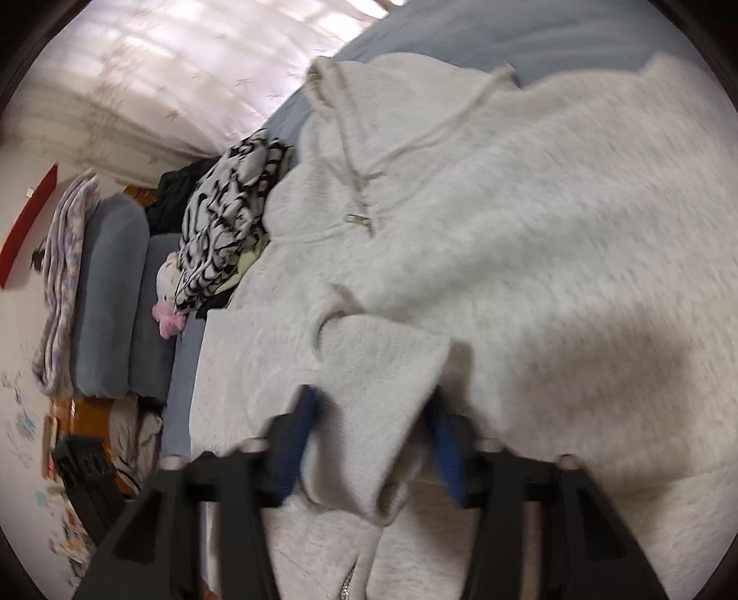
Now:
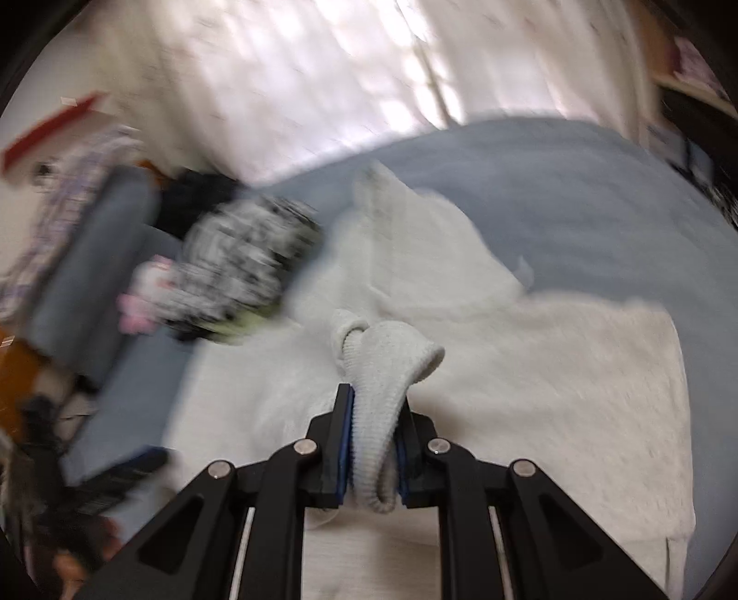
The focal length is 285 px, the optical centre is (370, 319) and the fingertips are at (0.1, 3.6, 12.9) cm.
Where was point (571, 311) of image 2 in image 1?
[582, 82]
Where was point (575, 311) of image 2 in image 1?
[588, 81]
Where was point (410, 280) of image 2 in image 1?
[372, 135]
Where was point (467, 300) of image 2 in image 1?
[440, 119]
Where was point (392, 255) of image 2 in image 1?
[350, 123]
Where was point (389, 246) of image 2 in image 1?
[346, 117]
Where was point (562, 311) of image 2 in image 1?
[570, 84]
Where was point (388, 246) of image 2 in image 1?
[344, 118]
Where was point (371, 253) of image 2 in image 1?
[330, 134]
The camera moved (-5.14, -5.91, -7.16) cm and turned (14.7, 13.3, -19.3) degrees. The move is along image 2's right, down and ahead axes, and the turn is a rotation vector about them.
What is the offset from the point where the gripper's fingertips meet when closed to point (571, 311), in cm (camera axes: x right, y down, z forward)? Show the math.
In image 1: (582, 82)
Lens distortion: too large to triangulate
Estimated depth ≈ 21.7 cm
Right of the camera ≈ 18.7 cm
Down from the camera ≈ -0.7 cm
From the fingertips = (right, down, depth) - fingertips = (18.7, -0.7, 21.7) - (0.1, 3.6, 12.9) = (18.6, -4.3, 8.8) cm
Would the fingertips close on that exact spot? no
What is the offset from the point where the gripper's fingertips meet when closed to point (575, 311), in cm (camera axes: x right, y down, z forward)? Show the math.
In image 1: (588, 81)
Lens distortion: too large to triangulate
Estimated depth ≈ 21.6 cm
Right of the camera ≈ 19.3 cm
Down from the camera ≈ -0.7 cm
From the fingertips = (right, down, depth) - fingertips = (19.3, -0.7, 21.6) - (0.1, 3.6, 12.9) = (19.2, -4.3, 8.7) cm
Would the fingertips close on that exact spot? no
